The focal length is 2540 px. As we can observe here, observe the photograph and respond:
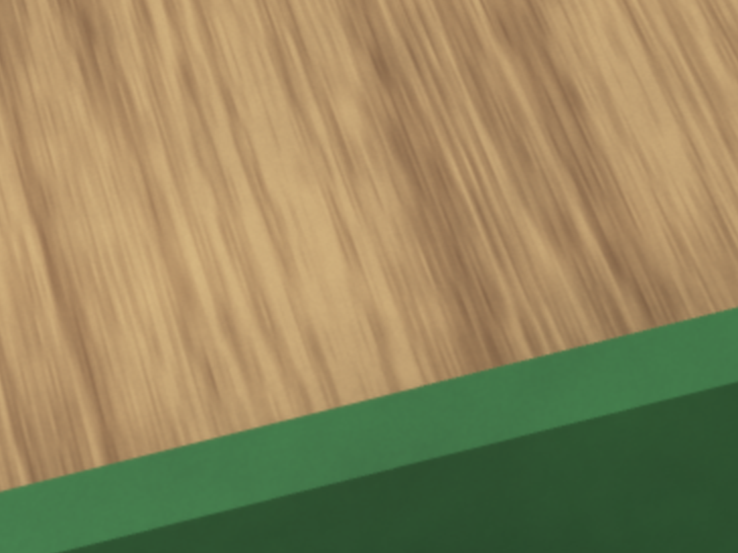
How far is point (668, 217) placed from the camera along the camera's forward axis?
0.50m

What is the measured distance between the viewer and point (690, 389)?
1.259ft

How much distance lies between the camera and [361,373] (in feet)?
1.59

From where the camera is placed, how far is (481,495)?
0.39 m

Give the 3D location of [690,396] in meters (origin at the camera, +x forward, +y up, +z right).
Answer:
(0.384, -0.018, 0.049)

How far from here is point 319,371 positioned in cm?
48.7

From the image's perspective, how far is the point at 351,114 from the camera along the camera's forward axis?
52.7cm

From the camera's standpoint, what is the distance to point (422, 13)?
54.3 centimetres

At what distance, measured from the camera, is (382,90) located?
20.89 inches

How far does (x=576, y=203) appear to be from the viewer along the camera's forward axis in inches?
19.94
